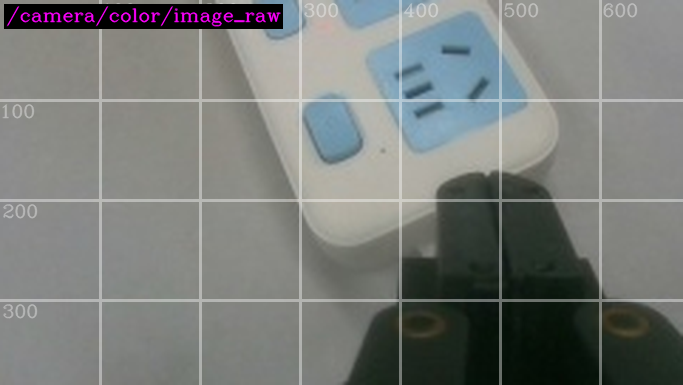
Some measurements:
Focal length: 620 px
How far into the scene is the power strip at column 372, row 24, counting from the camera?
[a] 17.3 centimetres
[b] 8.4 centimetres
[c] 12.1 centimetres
a

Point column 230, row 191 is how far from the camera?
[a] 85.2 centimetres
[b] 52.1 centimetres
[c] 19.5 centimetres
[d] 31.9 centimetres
c

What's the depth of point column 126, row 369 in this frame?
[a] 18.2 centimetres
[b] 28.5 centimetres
a

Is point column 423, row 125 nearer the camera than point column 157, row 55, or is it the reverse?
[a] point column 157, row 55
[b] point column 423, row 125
b

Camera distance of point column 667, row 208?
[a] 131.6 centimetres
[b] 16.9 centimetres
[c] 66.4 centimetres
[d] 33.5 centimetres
b

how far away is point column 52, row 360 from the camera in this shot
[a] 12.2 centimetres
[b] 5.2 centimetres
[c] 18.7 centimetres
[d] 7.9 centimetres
c

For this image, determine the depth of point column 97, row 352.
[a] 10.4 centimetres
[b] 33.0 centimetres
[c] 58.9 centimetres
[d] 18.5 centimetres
d

